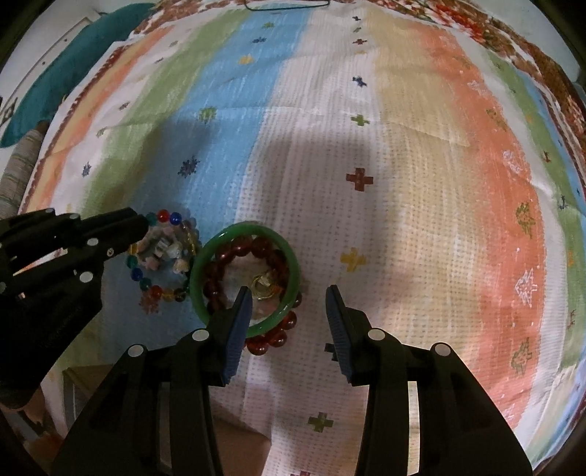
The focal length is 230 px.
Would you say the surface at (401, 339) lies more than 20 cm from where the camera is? no
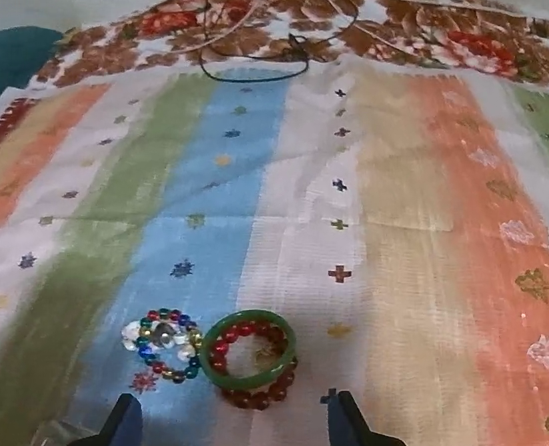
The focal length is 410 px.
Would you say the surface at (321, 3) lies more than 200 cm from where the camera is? no
